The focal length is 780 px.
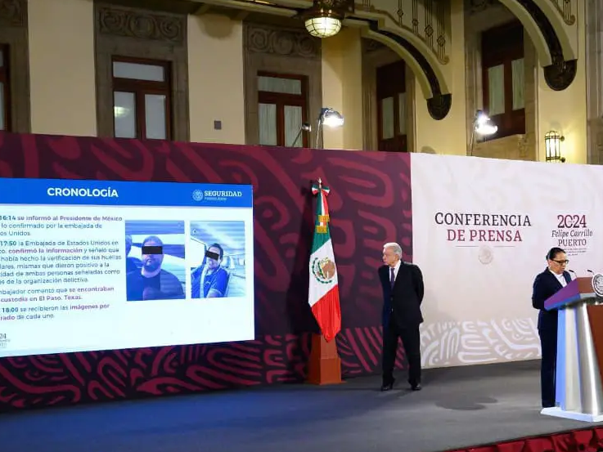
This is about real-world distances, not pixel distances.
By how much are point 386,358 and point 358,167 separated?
2.11m

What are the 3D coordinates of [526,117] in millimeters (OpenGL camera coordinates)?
(3506, 1696, -12090)

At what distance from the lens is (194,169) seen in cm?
726

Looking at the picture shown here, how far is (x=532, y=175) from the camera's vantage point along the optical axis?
918 cm

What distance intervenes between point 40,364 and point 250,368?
75.9 inches

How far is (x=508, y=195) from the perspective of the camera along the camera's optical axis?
9011 millimetres

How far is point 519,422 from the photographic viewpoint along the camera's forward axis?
5550mm

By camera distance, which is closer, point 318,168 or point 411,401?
point 411,401

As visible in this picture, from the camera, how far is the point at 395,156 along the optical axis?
27.4ft

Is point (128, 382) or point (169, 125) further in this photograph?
point (169, 125)

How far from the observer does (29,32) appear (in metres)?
11.6

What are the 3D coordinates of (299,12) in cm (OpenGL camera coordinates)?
(-4, 322, -1178)

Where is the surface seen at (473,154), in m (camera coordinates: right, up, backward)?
(2.87, 1.20, -13.00)

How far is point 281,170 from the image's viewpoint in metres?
7.70

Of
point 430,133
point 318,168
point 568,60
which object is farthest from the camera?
point 430,133

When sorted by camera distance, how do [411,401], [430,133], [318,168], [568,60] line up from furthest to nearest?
1. [430,133]
2. [568,60]
3. [318,168]
4. [411,401]

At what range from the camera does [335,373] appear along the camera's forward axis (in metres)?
7.63

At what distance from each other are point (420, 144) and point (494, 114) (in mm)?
1345

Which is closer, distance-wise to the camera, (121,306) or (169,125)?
(121,306)

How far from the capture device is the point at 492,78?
13.1 m

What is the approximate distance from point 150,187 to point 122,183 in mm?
259

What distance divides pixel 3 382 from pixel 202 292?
1.83m

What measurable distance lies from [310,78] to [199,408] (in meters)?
8.71
